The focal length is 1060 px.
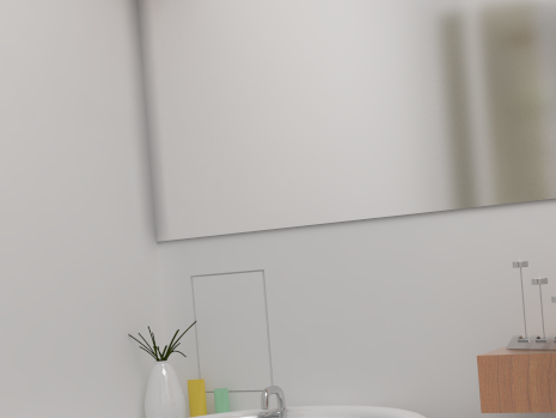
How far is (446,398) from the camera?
2.66m

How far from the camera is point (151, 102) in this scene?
3.08 metres

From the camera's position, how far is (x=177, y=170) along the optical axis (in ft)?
9.97

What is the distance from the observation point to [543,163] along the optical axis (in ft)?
8.38

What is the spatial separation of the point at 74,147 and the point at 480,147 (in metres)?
1.04

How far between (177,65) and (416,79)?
2.37 ft

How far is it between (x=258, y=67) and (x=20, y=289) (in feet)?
2.94

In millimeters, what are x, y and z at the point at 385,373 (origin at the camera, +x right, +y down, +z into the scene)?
(278, 424, 2732)

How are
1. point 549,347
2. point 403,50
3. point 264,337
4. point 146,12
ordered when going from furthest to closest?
1. point 146,12
2. point 264,337
3. point 403,50
4. point 549,347

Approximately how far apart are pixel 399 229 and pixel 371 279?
15 cm

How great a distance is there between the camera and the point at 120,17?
3029mm

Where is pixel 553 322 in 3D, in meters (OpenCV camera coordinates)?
(0.65, 0.27, 2.54)

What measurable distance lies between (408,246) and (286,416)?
54 cm

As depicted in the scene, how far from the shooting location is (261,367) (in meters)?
2.91

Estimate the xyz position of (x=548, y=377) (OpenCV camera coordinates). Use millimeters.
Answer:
(554, 347, 2183)

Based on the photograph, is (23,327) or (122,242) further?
(122,242)

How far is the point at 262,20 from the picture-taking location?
2.92m

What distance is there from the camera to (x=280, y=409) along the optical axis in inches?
107

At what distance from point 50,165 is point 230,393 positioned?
2.66 ft

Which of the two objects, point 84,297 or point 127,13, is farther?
point 127,13

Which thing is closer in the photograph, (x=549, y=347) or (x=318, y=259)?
(x=549, y=347)

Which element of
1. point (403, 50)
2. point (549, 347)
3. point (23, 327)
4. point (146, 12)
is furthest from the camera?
point (146, 12)

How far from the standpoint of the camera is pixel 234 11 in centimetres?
296
